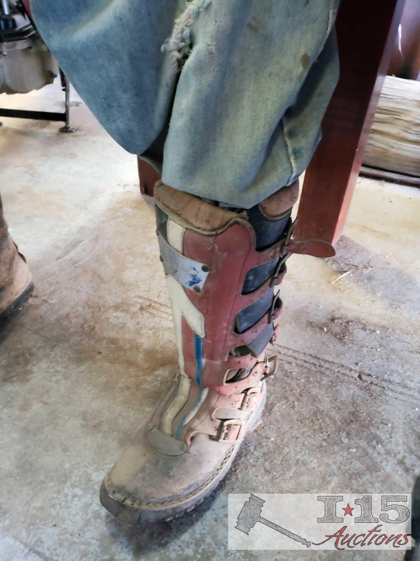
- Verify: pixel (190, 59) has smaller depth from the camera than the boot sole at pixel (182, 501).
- Yes.
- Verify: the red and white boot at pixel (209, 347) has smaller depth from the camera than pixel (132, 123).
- No.
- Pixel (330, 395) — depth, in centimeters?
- I'd say 84.9 cm.
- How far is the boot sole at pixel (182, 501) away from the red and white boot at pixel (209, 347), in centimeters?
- Best guess: 18.2 cm.
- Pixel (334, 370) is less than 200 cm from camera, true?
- Yes.
